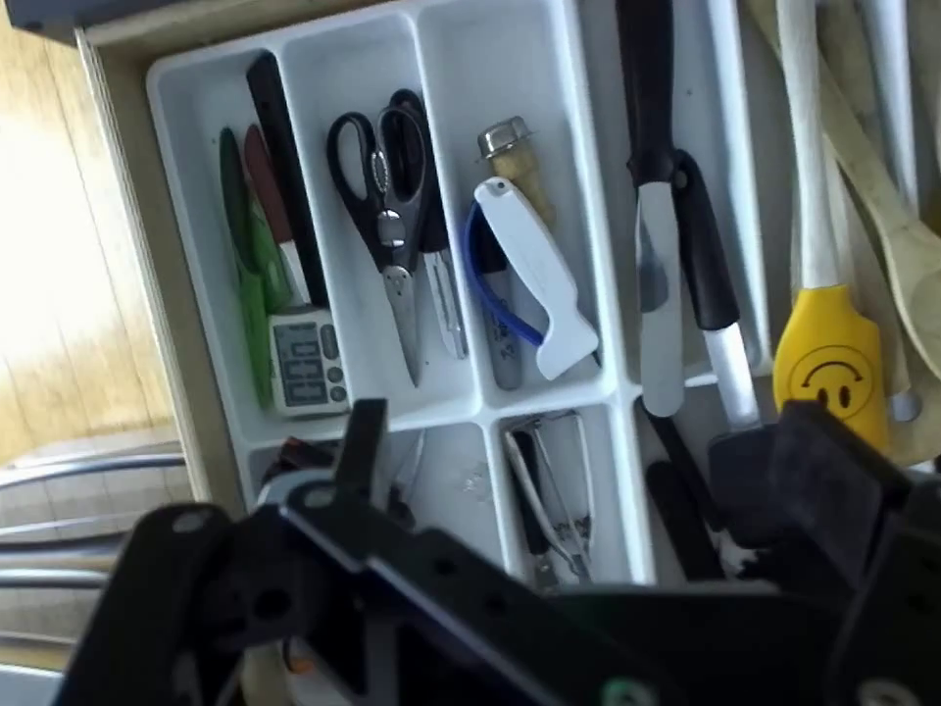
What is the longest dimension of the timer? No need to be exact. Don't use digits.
Three inches

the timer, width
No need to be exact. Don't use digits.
Two inches

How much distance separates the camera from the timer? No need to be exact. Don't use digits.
Twenty-one inches

